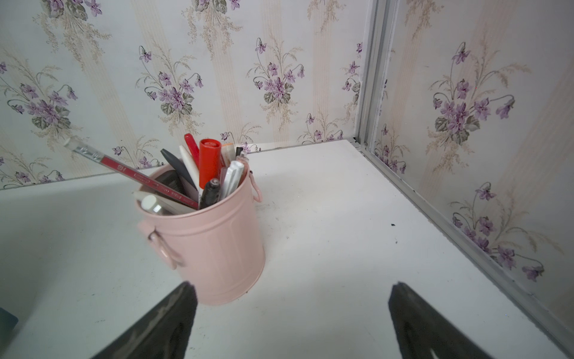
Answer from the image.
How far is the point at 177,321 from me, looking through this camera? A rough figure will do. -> Approximately 8 cm.
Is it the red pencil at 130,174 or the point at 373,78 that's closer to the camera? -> The red pencil at 130,174.
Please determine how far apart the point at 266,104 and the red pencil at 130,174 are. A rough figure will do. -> Approximately 36 cm.
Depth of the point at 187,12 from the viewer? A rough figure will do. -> Approximately 36 cm.
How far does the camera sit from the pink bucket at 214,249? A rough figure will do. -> Approximately 17 cm.
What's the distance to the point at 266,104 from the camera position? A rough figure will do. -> Approximately 47 cm.
